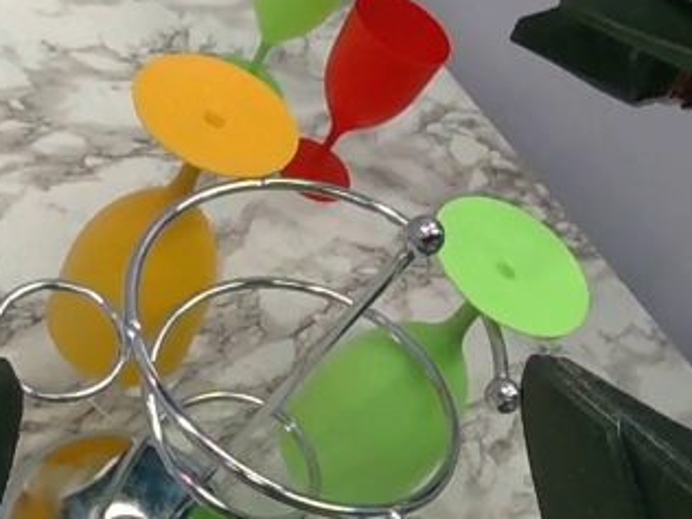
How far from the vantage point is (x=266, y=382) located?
1.955 feet

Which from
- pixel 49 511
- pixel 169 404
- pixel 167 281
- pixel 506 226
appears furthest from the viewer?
pixel 49 511

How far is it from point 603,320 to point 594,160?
19.7 centimetres

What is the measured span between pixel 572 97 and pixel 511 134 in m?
0.089

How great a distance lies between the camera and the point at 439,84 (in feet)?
3.138

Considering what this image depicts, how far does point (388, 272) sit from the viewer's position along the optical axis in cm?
28.6

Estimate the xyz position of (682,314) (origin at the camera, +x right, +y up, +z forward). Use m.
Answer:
(0.348, -0.057, 0.901)

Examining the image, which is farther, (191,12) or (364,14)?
(191,12)

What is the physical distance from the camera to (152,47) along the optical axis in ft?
2.506

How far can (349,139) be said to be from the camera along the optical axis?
0.818 m

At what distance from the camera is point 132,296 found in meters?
0.289

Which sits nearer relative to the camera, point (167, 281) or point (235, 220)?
point (167, 281)

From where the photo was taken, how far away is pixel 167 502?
48.8 centimetres

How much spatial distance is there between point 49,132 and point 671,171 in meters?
0.601

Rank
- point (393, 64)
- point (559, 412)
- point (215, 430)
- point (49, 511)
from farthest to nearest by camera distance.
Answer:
point (393, 64) → point (215, 430) → point (49, 511) → point (559, 412)

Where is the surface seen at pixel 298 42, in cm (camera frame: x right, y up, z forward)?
(-4.9, 22.0, 87.4)

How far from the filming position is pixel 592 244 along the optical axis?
95.7 centimetres

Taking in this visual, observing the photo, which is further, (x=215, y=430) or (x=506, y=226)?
(x=215, y=430)

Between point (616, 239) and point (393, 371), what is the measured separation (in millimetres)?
606

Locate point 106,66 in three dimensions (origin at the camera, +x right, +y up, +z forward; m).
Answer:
(-0.203, 0.163, 0.718)

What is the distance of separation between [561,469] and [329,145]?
2.033 feet

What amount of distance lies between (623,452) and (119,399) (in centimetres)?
46.8

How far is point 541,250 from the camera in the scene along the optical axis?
0.380 metres
